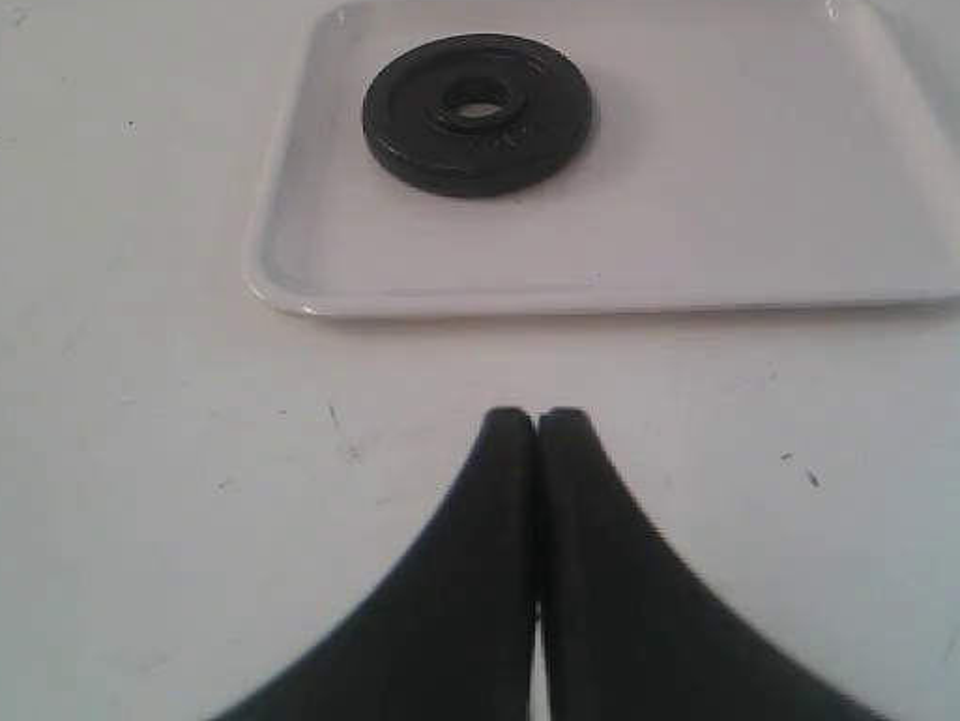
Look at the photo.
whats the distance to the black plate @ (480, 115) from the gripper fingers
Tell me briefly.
Estimated at 26.2 centimeters.

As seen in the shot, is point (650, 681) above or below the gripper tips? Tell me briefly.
Point (650, 681) appears below the gripper tips in the shot.

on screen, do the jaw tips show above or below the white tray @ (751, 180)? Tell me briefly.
The jaw tips appear below the white tray @ (751, 180) in the camera image.

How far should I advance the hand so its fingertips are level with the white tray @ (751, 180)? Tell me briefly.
Around 23.0 centimeters to go.

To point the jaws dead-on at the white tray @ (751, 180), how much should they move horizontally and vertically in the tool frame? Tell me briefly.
It's 8.4 centimeters to the right and 3.2 centimeters down.

